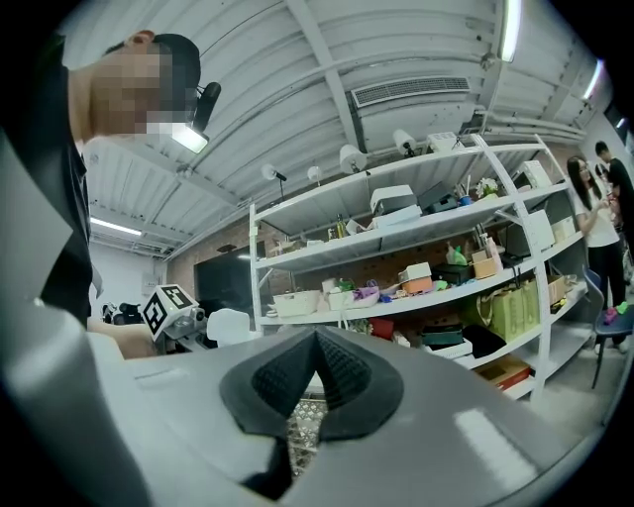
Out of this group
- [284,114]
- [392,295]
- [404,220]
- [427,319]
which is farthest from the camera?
[284,114]

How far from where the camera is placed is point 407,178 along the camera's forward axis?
0.93 meters

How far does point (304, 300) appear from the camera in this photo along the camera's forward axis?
859 mm

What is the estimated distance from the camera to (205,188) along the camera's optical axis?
1698mm

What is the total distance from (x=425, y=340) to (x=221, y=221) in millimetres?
2867

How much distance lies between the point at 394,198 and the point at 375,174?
0.642 feet

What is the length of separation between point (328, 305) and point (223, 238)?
2.27m

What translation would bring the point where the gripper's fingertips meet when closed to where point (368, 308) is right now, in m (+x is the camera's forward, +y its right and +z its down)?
(0.633, 0.271, 0.239)

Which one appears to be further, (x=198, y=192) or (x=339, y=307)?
(x=198, y=192)

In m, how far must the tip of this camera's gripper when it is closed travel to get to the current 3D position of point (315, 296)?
0.89

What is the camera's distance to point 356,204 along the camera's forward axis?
48.35 inches

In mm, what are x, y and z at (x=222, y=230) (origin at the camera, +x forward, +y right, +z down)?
(2392, -1691, -405)

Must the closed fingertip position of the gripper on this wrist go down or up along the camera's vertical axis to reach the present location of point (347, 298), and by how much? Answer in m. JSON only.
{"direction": "down", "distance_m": 0.213}

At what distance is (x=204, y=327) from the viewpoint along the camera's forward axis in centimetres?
22.8

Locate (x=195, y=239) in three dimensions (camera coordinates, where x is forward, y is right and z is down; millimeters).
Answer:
(2607, -2529, -288)

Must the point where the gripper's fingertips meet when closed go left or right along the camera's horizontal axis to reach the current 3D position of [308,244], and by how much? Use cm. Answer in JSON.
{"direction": "left", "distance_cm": 5.2}

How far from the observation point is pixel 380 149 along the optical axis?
1408 millimetres

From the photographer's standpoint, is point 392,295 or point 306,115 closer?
point 392,295

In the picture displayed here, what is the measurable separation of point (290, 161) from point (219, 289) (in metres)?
1.79

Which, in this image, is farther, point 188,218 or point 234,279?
point 188,218

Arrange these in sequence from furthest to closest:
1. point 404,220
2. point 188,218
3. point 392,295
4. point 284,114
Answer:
point 188,218
point 284,114
point 392,295
point 404,220

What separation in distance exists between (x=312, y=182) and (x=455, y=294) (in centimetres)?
183.8

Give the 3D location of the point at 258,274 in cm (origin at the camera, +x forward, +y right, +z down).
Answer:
(109.2, -45.3, 16.6)

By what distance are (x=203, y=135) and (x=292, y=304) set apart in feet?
5.06

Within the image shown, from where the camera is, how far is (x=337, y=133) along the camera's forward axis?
1.48 metres

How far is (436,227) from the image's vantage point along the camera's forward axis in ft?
2.61

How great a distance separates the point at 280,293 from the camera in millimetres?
1672
